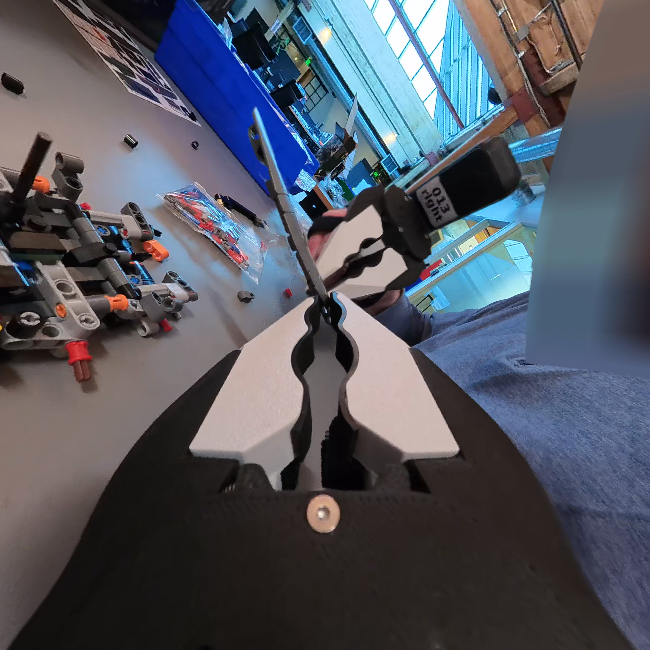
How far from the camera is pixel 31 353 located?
0.356 ft

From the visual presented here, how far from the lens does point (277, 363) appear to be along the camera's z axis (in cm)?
8.9

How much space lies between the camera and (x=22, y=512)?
0.085 m

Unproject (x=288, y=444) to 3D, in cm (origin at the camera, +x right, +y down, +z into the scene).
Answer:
(-0.9, 3.1, 7.0)

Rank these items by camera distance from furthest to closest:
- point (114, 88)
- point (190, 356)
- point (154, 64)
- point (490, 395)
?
point (154, 64), point (114, 88), point (490, 395), point (190, 356)

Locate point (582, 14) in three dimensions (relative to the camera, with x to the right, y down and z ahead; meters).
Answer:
(2.472, -2.981, 2.615)

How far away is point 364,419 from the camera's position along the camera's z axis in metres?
0.070

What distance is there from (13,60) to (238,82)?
12.89 inches

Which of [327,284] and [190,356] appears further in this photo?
[327,284]

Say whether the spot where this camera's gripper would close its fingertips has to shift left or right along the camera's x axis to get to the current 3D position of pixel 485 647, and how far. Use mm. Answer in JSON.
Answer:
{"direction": "right", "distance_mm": 21}

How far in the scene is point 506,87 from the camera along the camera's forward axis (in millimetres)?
3221

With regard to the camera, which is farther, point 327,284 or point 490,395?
point 490,395

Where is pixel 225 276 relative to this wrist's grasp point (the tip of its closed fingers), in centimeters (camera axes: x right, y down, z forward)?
(-9.2, -3.0, 10.1)

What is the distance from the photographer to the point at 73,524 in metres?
0.093

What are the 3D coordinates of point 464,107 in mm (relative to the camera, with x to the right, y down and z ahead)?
(2354, -3657, 4585)

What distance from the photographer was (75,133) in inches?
7.80

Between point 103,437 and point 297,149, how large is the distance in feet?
1.648

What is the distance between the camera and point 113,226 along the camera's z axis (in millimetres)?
167

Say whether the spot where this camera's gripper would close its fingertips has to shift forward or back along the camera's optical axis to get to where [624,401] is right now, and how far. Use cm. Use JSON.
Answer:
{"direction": "forward", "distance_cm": 3.7}

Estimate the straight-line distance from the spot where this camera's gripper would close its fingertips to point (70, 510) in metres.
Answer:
0.131

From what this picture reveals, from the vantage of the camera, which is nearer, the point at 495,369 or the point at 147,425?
the point at 147,425

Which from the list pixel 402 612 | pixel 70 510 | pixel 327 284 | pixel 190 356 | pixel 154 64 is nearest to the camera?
pixel 402 612

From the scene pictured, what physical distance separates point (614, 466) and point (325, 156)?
208.5 cm

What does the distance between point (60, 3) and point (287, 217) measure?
0.431 m

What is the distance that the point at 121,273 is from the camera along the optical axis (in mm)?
139

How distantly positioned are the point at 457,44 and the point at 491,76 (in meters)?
1.531

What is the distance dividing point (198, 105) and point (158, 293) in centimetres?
48.6
